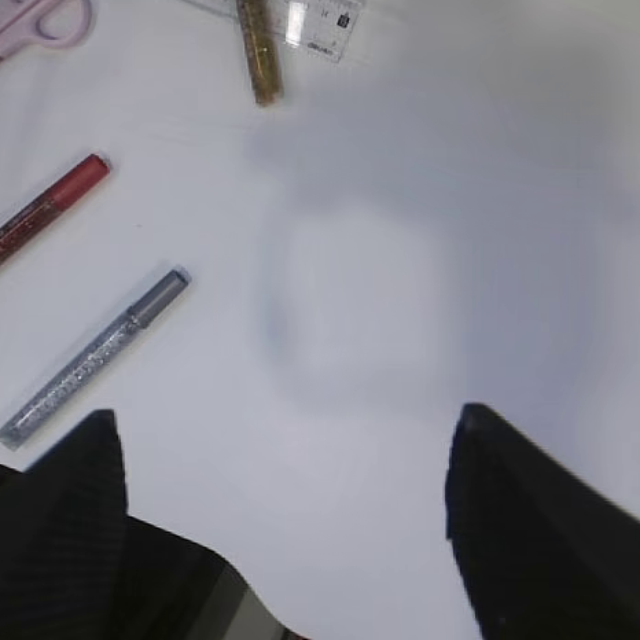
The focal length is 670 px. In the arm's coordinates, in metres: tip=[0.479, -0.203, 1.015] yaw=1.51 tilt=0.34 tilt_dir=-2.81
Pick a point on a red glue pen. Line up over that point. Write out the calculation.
Red glue pen: pixel (8, 236)
Going straight down, the gripper lands at: (333, 285)
Offset right in the image: about -0.168 m
Offset up in the image: about 0.024 m
Image right, in the arm's axes = (cos(yaw), sin(yaw)) = (cos(1.51), sin(1.51)) = (0.061, 0.998)
Image up, in the arm's axes = (-sin(yaw), cos(yaw)) = (-0.998, 0.061)
Move = offset right * image right + offset up * image up = -0.168 * (0.061, 0.998) + 0.024 * (-0.998, 0.061) = (-0.034, -0.166) m
New position = tip + move = (0.479, -0.203) + (-0.034, -0.166) = (0.445, -0.369) m
Distance to move = sqrt((-0.034)^2 + (-0.166)^2) = 0.169 m
Lined up to begin with (within 0.02 m)? 0.169 >= 0.02, so no
